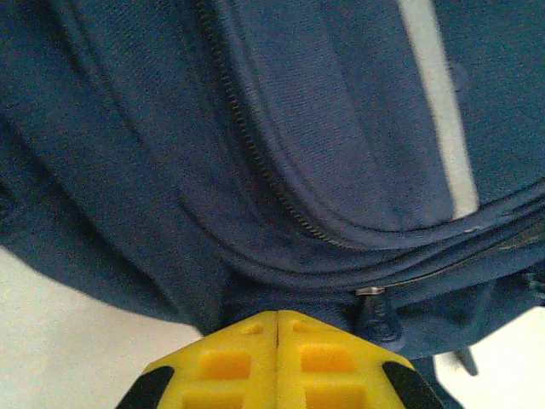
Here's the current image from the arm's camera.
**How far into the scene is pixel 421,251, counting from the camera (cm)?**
11.3 centimeters.

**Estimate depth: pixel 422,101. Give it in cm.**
9.5 centimeters.

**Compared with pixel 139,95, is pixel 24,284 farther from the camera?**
Yes.

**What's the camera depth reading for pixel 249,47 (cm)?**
7.9 centimeters.

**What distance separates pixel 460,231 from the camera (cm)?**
10.3 centimeters.

